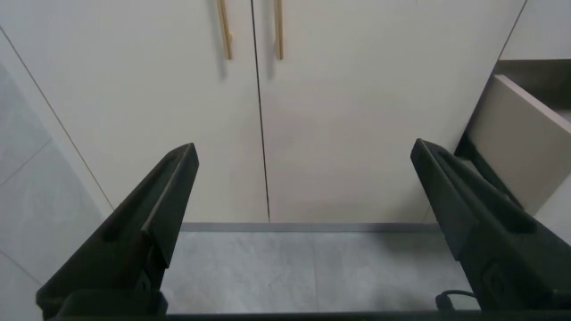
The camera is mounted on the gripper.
**Question:** Estimate depth: the spot at <484, 127>. Answer in centimeters. Use a full sentence.
**Answer:** Along the camera's viewing axis, the spot at <484, 127> is 50.0 centimetres out.

**Question:** For my depth test, please say which of the spot at <152, 100> and the spot at <405, 268> is the farther object. Use a full sentence.
**Answer:** For the spot at <152, 100> versus the spot at <405, 268>, the deeper object is the spot at <405, 268>.

**Question:** Depth to the spot at <230, 308>, please. Answer in centimeters. Use a full sentence.
**Answer:** The spot at <230, 308> sits 69.7 centimetres from the camera.

**Question:** How far away does the spot at <58, 225> sit from the point where this was shot? Answer in centimeters. Use a full sentence.
**Answer:** The camera is separated from the spot at <58, 225> by 59.3 centimetres.

